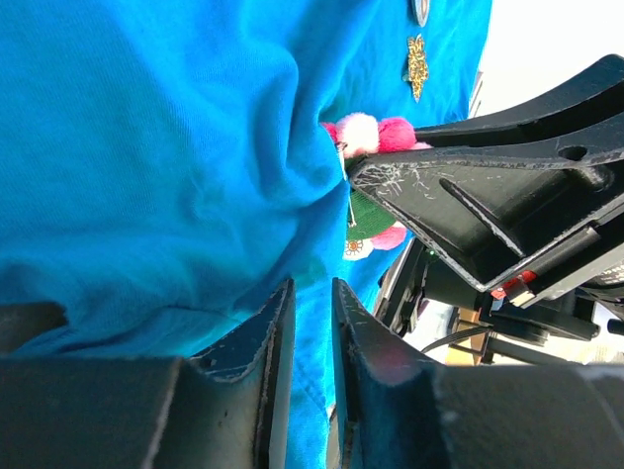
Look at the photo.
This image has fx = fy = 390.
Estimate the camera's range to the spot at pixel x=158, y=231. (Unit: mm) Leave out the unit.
106
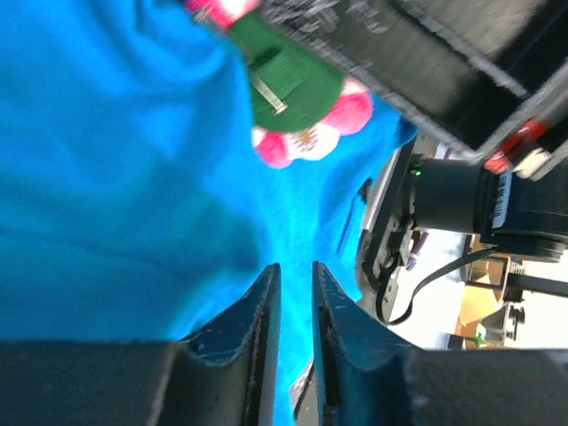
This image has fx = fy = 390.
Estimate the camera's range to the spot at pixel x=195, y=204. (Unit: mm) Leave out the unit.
123
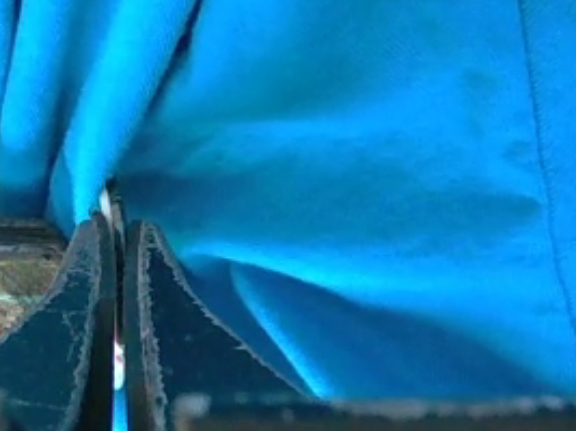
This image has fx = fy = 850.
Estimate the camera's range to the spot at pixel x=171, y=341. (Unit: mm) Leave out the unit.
93
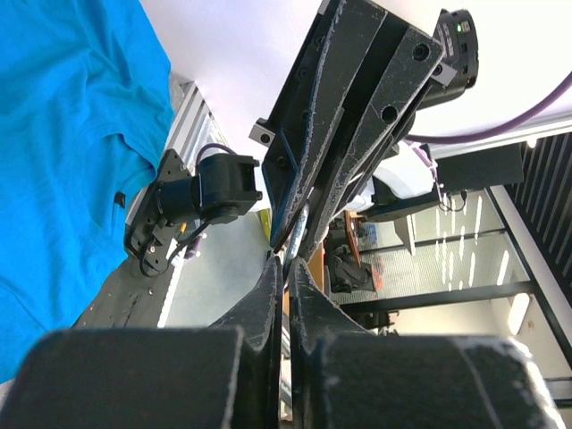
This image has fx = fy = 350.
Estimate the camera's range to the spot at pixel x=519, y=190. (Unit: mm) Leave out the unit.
3698
